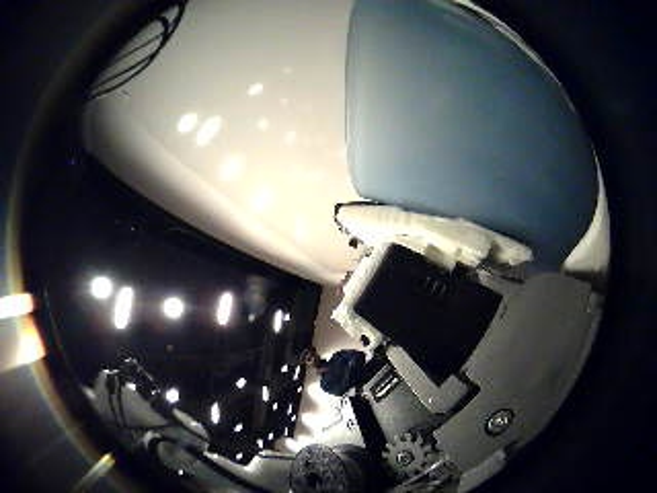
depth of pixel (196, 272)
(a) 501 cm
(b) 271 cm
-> b
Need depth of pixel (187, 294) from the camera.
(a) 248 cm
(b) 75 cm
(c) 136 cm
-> a
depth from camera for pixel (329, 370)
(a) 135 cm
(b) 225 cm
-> a
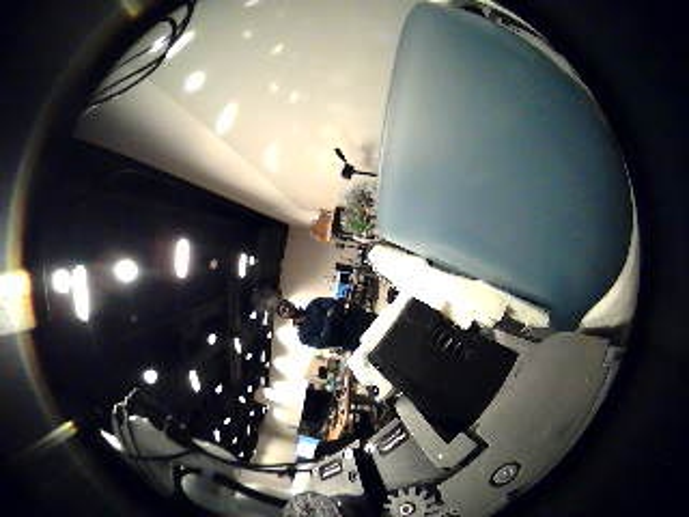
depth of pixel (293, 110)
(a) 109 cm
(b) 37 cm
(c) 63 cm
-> c
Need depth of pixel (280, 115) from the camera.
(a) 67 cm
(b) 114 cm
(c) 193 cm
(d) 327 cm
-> a
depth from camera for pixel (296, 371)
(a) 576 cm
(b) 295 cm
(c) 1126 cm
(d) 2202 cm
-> a
